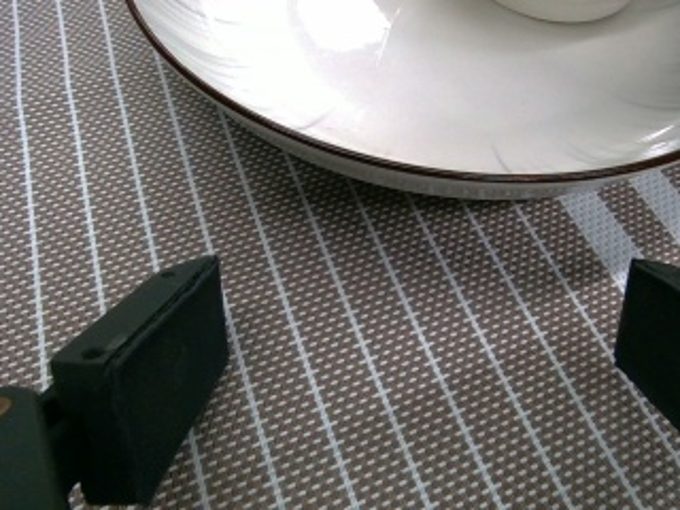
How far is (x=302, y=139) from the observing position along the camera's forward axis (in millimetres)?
88

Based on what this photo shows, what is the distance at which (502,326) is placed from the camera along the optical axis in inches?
4.01

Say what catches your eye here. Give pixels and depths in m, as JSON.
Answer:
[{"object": "plate", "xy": [440, 139], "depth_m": 0.118}]

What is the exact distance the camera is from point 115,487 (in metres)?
0.07

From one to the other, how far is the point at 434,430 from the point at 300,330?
0.116 ft

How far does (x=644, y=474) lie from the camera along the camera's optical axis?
86 millimetres

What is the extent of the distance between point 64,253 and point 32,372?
2.8 centimetres

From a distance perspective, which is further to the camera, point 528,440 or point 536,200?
point 536,200

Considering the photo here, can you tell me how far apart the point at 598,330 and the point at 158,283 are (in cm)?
9.3

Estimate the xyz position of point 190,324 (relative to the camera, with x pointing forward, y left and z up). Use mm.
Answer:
(79, 25, -12)

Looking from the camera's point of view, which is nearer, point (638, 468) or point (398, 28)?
point (638, 468)

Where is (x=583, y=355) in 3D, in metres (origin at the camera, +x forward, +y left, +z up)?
(0.098, -0.054, -0.023)

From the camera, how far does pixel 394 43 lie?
0.454 ft

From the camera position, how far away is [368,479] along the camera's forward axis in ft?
0.29

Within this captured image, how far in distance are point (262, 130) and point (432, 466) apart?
7.4 cm

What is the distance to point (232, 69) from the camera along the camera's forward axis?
12.5cm

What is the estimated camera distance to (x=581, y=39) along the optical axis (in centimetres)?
13.8
